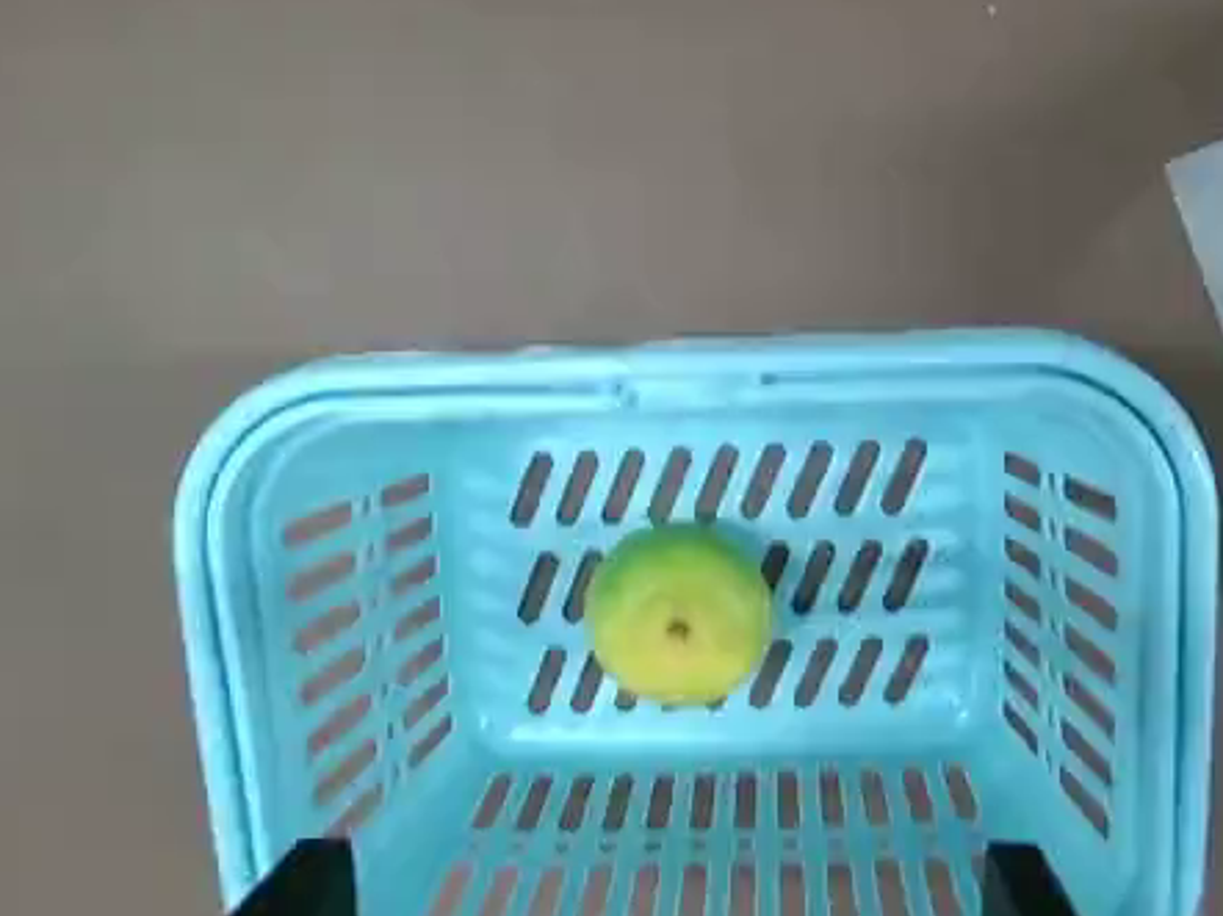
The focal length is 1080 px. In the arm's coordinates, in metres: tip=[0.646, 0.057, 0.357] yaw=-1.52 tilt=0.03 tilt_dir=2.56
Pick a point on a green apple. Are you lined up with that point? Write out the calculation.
Green apple: pixel (679, 615)
Spot straight below the gripper: (741, 505)
Gap right in the image ~ -0.024 m
Gap up in the image ~ -0.037 m
Image right, in the arm's axes = (cos(yaw), sin(yaw)) = (cos(-1.52), sin(-1.52)) = (0.051, -0.999)
Image up, in the arm's axes = (-sin(yaw), cos(yaw)) = (0.999, 0.051)
Move = gap right * image right + gap up * image up = -0.024 * (0.051, -0.999) + (-0.037) * (0.999, 0.051) = (-0.038, 0.022) m
Goal = tip + move = (0.646, 0.057) + (-0.038, 0.022) = (0.608, 0.079) m
Distance to move = sqrt((-0.038)**2 + 0.022**2) = 0.044 m
Lined up (within 0.02 m)? 0.044 >= 0.02, so no
